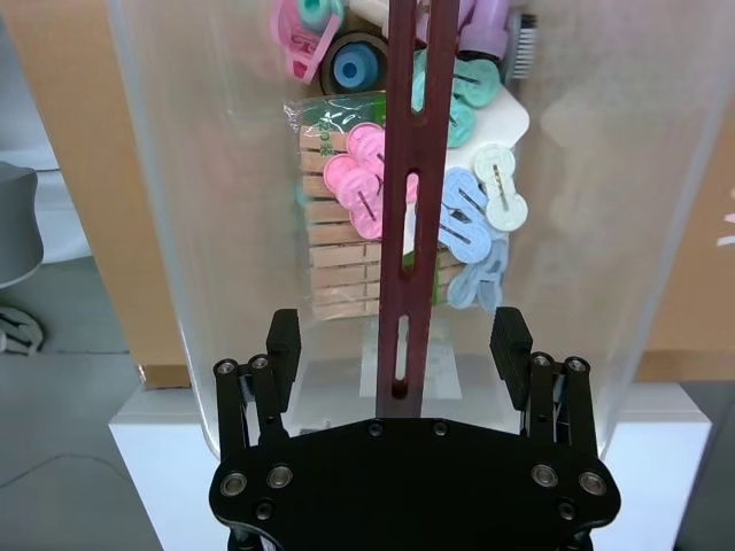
**Question:** Is the surface at 78,489 less than 300 centimeters out from the lens?
**Answer:** Yes

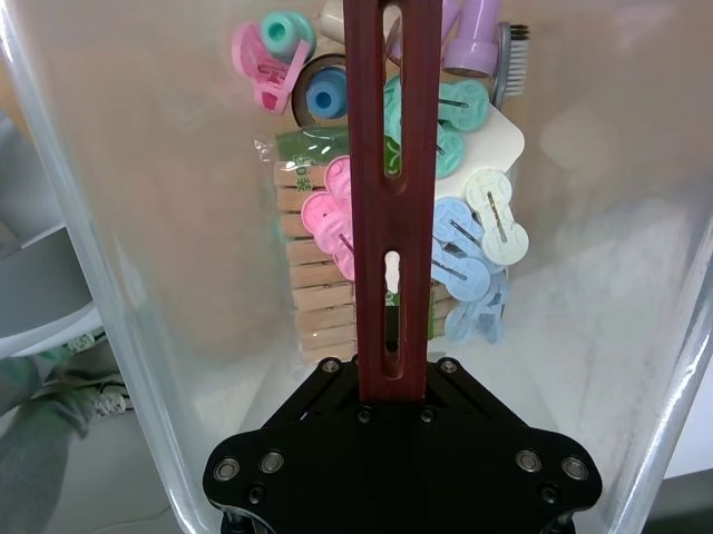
**Question:** Is the surface at 658,43 less than 14 centimeters out from the lens?
**Answer:** No

